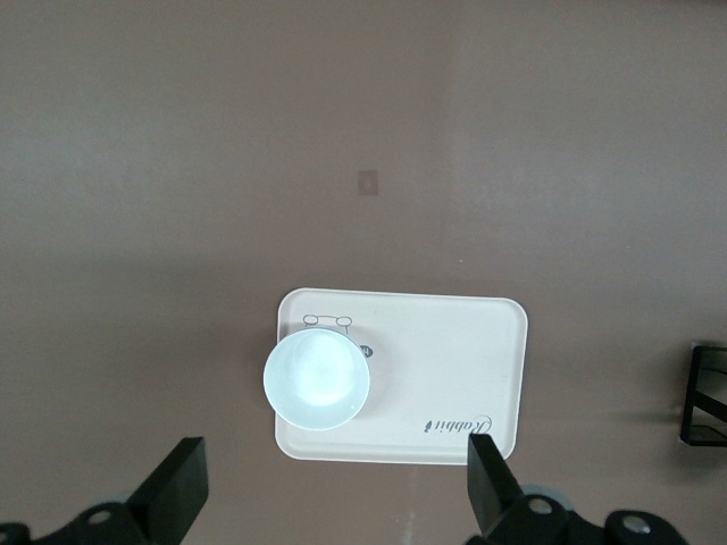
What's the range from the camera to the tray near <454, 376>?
55.5 cm
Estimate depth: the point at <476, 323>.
54.7 cm
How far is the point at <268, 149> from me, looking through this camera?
51.6 cm
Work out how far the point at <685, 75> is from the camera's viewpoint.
51.6 cm
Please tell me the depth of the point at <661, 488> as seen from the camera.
58.3 cm
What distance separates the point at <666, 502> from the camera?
58.5 cm
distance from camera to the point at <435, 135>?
51.8 cm
